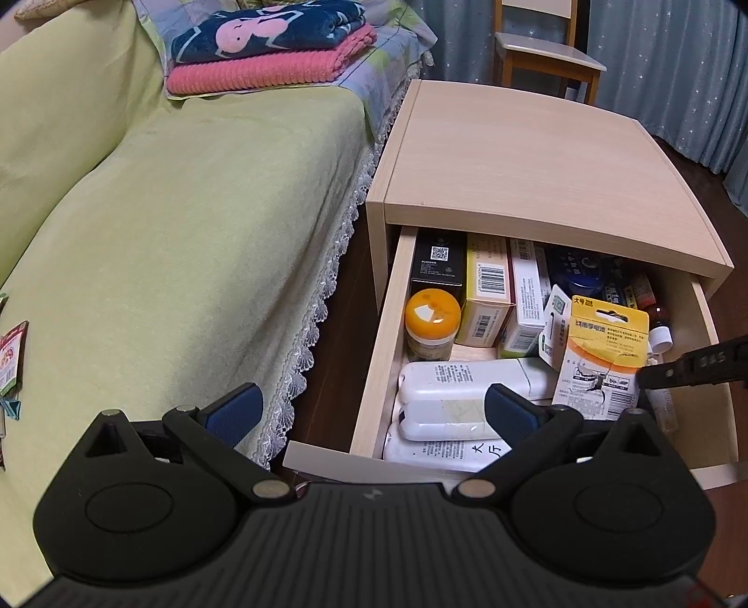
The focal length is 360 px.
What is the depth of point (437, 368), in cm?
27.7
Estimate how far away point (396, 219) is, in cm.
29.5
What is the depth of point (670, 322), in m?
0.300
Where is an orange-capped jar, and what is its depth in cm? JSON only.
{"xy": [432, 311], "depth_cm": 26.9}
